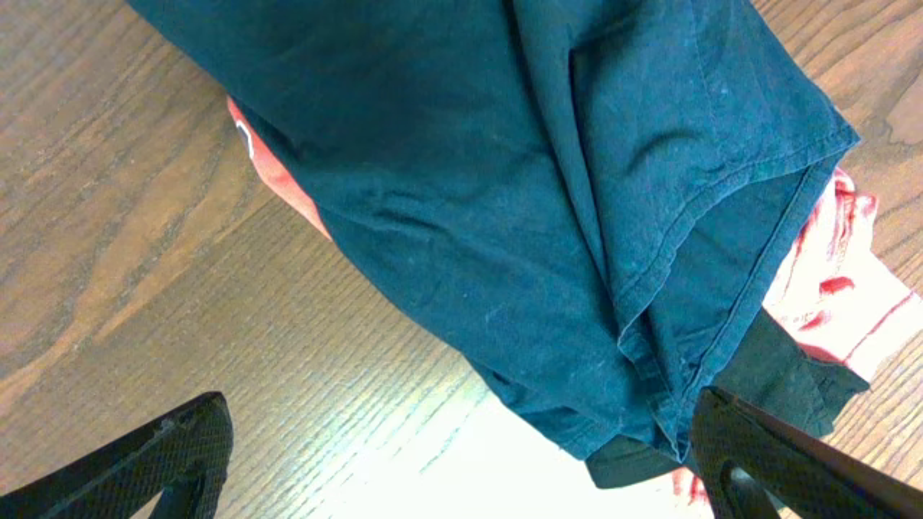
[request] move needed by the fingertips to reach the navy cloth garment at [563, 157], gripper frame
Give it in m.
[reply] 0.048 meters right, 0.024 meters up and 0.143 meters forward
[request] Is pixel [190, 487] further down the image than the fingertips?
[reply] yes
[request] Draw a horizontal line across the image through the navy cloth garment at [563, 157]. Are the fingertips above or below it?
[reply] below
